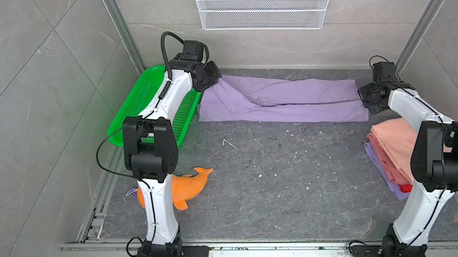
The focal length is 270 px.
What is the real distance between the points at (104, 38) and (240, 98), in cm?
54.8
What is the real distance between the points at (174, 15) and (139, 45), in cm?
24.4
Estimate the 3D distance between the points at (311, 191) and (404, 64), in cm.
74.7
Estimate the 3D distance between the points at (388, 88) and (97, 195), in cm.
98.6
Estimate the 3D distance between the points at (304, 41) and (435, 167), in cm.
74.0
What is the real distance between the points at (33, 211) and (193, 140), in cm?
47.3
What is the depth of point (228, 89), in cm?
100.7
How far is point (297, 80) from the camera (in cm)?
116.2
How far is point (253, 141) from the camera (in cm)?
99.4
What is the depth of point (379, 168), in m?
0.913
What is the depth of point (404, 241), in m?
0.634
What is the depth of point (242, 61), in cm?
124.6
